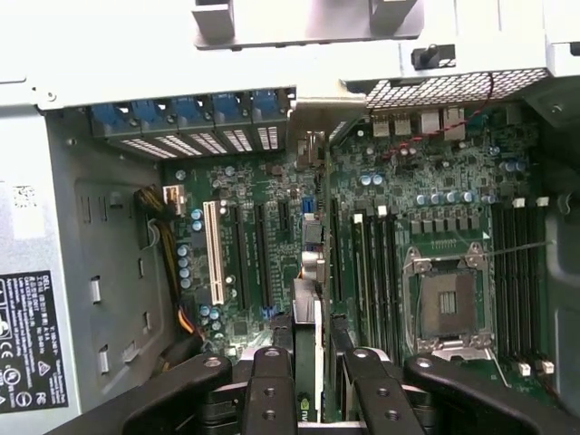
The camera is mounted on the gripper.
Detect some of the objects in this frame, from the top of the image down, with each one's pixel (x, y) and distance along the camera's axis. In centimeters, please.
black cable bundle: [149, 199]; 23.5 cm
black RAM module: [361, 235]; 29.0 cm
green motherboard: [436, 242]; 30.8 cm
black RAM module: [379, 244]; 30.4 cm
CPU socket: [447, 299]; 31.0 cm
black RAM module: [392, 299]; 30.7 cm

